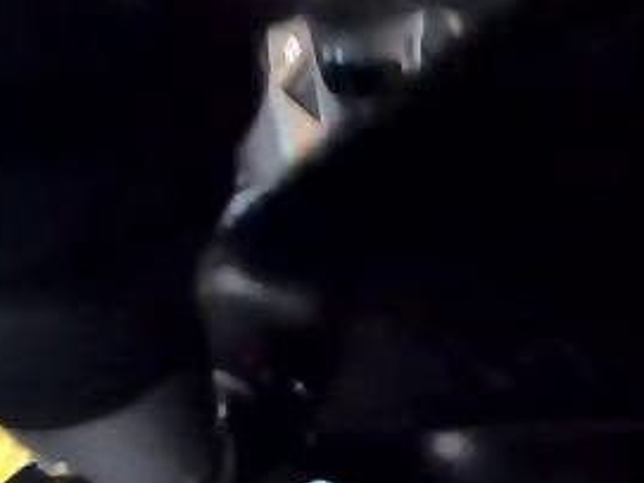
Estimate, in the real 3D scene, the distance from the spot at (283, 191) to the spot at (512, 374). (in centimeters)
around 3.5cm
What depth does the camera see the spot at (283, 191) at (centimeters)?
around 9.1cm
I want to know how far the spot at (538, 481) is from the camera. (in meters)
around 0.087m
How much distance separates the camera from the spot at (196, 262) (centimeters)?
around 6.8cm
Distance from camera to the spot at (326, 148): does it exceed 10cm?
no
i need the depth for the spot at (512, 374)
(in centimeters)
around 9.0cm
